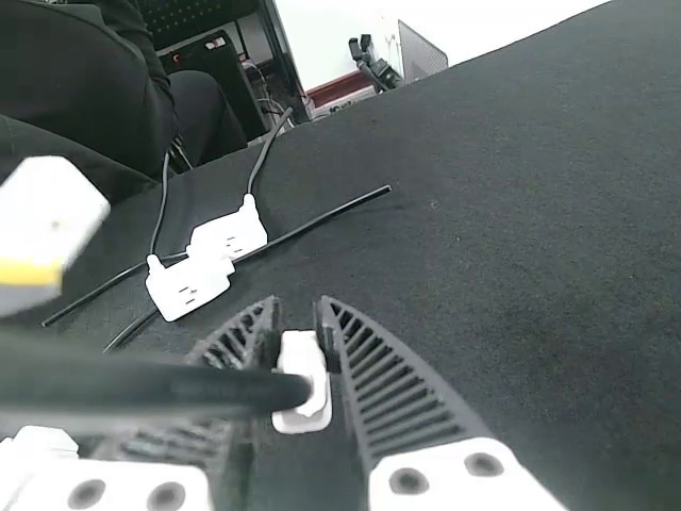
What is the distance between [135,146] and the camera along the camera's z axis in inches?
19.10

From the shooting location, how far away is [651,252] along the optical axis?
0.26m

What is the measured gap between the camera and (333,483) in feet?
0.76

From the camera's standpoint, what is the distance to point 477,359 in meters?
0.25

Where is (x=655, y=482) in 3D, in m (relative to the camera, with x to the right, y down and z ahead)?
(0.130, 0.095, 0.194)

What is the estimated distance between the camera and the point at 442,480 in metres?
0.08

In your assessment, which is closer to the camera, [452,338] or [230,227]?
[452,338]

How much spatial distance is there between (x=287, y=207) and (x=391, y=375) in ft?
0.93

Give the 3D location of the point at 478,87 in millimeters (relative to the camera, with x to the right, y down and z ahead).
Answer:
(119, -133, 400)

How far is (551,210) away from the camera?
0.30 m

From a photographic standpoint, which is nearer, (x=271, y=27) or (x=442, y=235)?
(x=442, y=235)

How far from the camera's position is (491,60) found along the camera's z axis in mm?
423

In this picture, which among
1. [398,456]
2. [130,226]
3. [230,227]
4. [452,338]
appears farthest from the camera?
[130,226]

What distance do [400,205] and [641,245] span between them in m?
0.14

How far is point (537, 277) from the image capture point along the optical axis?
0.27m

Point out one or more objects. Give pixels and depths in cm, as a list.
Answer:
- small white plug (302, 353): 12.3 cm

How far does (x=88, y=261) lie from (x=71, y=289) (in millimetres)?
27

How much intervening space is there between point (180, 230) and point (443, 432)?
0.34 m
